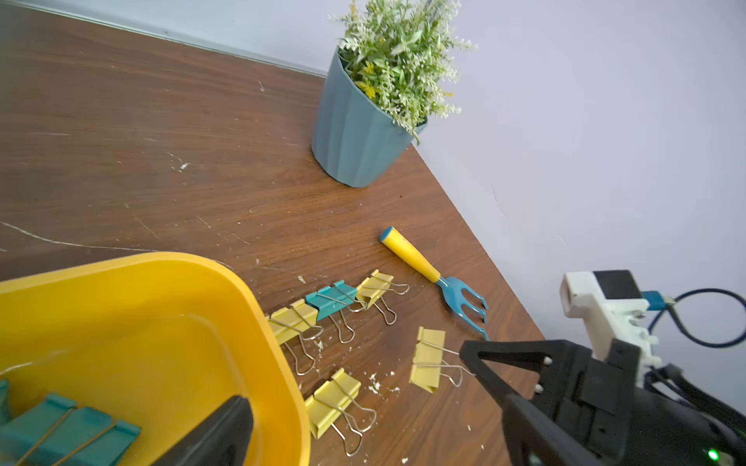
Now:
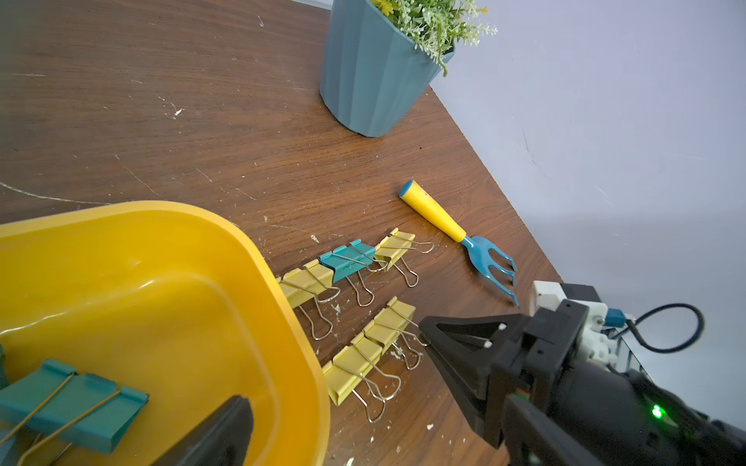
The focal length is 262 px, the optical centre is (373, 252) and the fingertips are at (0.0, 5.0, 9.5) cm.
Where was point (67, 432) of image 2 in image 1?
[67, 462]
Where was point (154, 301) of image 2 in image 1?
[150, 339]
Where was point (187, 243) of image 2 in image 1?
[187, 286]
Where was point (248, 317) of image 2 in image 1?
[237, 353]
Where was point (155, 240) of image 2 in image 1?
[159, 285]
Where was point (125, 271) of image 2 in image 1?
[127, 312]
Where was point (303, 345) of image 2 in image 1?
[288, 379]
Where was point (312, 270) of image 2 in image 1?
[298, 309]
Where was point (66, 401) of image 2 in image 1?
[66, 433]
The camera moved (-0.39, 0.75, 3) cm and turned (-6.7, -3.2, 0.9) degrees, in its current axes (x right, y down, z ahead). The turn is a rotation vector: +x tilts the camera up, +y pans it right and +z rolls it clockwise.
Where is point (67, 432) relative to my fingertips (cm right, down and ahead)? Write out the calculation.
Match in image 1: (67, 462)
Lens distortion: small
Without the rotation = (67, 462) rotated by (6.7, 3.2, -0.9) degrees = (123, 410)
Parallax in x = 123 - 67 = 56 px
Pixels from centre = 123 - 373 = -250 px
Depth = (focal length · move right - pixels from centre · move ahead) / parallax = (262 · (-0.39) - (-250) · 3) / 56 = (-102.18 - (-750)) / 56 = 647.82 / 56 = 11.6 cm
Right of the camera ≈ -13.7 cm
Down from the camera ≈ 7.4 cm
Offset = (right, down, depth) - fingertips = (-13.7, 7.4, 11.6) - (0.0, 5.0, 9.5) = (-13.7, 2.4, 2.1) cm
Between the fingers? no
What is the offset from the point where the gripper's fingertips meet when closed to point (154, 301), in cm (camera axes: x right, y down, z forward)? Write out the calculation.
Match in image 1: (150, 339)
Lens distortion: small
Without the rotation = (150, 339) rotated by (6.7, 3.2, -0.9) degrees = (181, 306)
Parallax in x = 181 - 154 = 27 px
Pixels from centre = 181 - 373 = -192 px
Depth = (focal length · move right - pixels from centre · move ahead) / parallax = (262 · (-0.39) - (-192) · 3) / 27 = (-102.18 - (-576)) / 27 = 473.82 / 27 = 17.5 cm
Right of the camera ≈ -14.7 cm
Down from the camera ≈ 3.0 cm
Offset = (right, down, depth) - fingertips = (-14.7, 3.0, 17.5) - (0.0, 5.0, 9.5) = (-14.7, -2.0, 8.0) cm
Between the fingers? no
